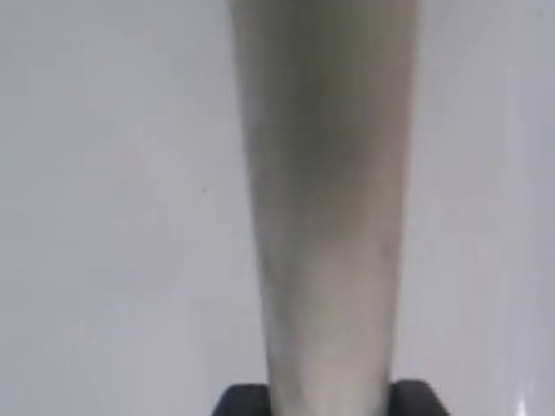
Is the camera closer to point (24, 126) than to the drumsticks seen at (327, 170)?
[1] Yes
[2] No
2
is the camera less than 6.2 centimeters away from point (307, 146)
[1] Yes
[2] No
2
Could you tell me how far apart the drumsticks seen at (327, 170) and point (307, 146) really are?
3 millimeters.
